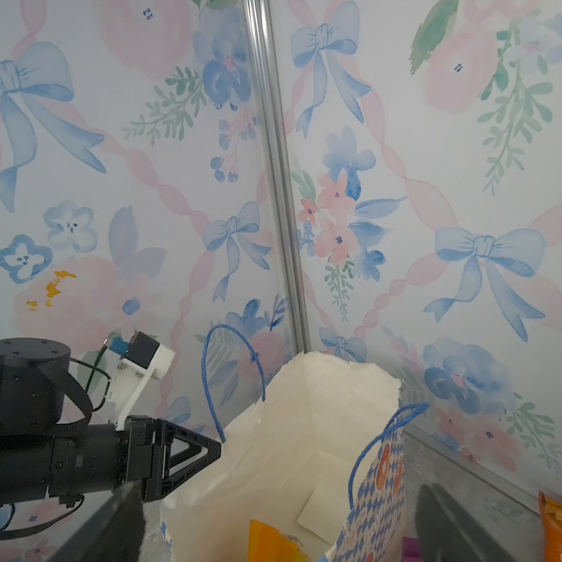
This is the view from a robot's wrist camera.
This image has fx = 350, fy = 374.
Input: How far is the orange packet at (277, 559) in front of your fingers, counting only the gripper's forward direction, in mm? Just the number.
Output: 193
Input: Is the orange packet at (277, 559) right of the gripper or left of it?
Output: left
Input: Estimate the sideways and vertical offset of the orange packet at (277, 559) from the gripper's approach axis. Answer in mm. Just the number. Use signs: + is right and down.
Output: (-11, 371)
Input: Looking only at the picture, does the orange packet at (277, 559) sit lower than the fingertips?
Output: yes
